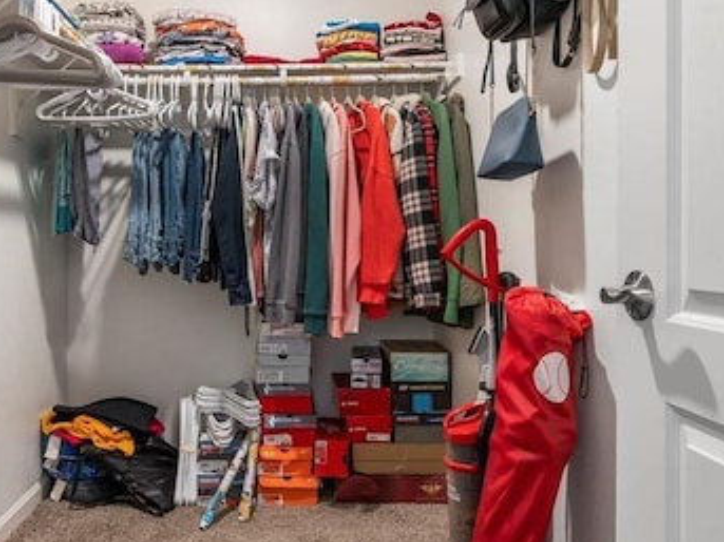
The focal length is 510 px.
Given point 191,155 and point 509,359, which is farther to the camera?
point 191,155

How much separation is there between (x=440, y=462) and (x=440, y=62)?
169 cm

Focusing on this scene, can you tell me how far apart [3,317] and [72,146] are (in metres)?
0.75

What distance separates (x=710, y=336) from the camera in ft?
2.51

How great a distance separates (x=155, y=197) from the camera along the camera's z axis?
197 centimetres

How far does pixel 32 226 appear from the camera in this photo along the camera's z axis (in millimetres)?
1922

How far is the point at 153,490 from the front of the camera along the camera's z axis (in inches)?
78.8

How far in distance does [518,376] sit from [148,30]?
7.34ft

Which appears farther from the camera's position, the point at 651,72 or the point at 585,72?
the point at 585,72

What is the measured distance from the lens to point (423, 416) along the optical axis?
7.43 feet

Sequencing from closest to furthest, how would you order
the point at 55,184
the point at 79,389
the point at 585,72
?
1. the point at 585,72
2. the point at 55,184
3. the point at 79,389

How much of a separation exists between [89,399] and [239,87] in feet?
5.39

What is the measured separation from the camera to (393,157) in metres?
2.03

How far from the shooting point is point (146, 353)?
7.83ft

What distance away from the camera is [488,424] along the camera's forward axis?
139cm

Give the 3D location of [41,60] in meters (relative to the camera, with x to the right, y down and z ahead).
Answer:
(-0.91, -0.60, 1.28)

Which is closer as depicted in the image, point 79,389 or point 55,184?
point 55,184

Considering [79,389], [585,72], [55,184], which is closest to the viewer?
[585,72]

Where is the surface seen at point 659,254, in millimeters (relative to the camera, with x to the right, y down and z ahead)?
(420, -29, 841)

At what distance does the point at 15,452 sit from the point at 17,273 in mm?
694

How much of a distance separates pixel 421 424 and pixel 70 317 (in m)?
1.70

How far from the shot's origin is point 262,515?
81.5 inches

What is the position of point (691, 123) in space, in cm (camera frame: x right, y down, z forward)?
(43, -21, 78)
